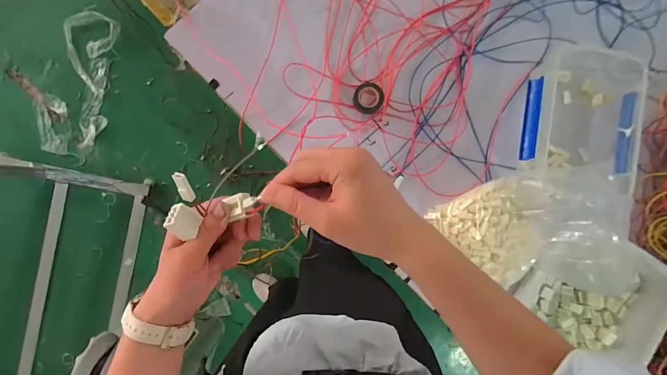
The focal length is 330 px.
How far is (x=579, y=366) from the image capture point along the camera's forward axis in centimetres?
25.7

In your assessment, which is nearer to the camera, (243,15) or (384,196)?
(384,196)

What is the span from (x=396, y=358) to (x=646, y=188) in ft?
2.05

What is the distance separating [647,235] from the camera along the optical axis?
25.16 inches

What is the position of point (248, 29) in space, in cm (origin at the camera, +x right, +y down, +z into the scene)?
(-15.3, -28.2, 58.4)

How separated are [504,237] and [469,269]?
1.033ft

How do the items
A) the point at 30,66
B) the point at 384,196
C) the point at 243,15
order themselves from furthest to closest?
the point at 30,66, the point at 243,15, the point at 384,196

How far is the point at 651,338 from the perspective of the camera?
1.963ft

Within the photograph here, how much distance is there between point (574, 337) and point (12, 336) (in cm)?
182.8

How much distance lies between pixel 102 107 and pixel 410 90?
47.83 inches

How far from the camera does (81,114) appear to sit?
1.20m

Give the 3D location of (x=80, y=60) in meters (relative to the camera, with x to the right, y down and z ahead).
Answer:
(-0.960, -0.479, 1.201)

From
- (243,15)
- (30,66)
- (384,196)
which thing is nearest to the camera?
(384,196)

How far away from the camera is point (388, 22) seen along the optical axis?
2.000 ft

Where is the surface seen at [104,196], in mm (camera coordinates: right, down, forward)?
(-884, 35, 1219)

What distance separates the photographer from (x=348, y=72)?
0.61 metres

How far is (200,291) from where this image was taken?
0.950 ft

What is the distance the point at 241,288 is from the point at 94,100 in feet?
3.05

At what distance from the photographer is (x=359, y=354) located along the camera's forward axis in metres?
0.35

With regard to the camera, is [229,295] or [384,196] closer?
[384,196]

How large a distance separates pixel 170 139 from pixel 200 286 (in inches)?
45.96

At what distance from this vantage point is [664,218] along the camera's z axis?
0.62 m

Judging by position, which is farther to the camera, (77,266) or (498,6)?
(77,266)
